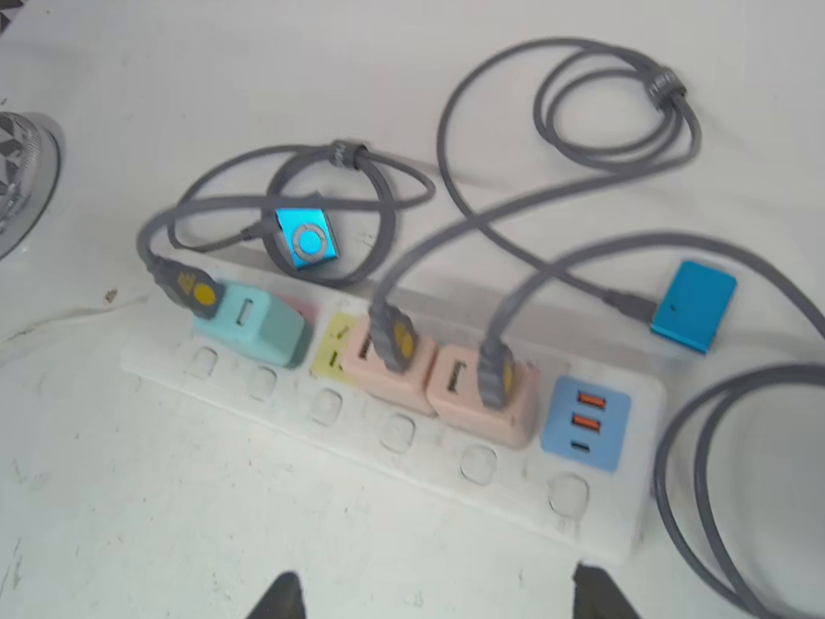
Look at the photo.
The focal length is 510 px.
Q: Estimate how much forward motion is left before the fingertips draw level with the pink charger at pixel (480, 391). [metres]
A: 0.117 m
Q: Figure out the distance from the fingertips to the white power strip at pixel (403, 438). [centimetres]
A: 16.4 cm
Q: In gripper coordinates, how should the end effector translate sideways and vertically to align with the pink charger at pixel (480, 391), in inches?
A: right 1.0 in and down 1.7 in
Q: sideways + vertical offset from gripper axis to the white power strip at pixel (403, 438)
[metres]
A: left 0.007 m and down 0.086 m
